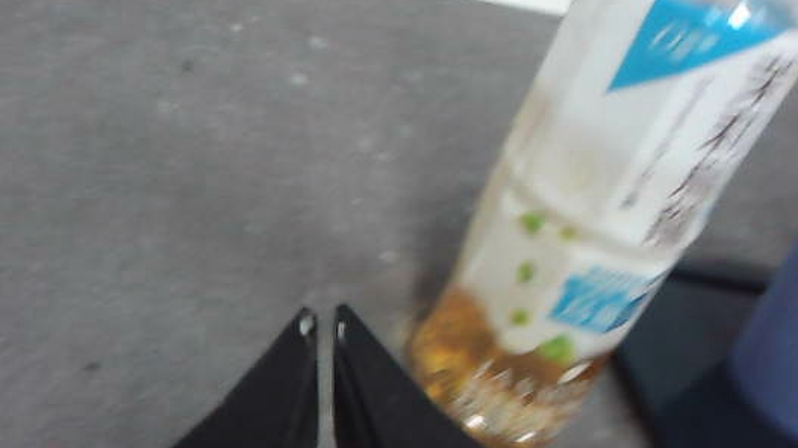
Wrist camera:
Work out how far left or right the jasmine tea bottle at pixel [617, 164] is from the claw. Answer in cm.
Right: 7.9 centimetres.
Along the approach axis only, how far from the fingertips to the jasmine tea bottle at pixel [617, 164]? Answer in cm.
Roughly 7.3 centimetres.
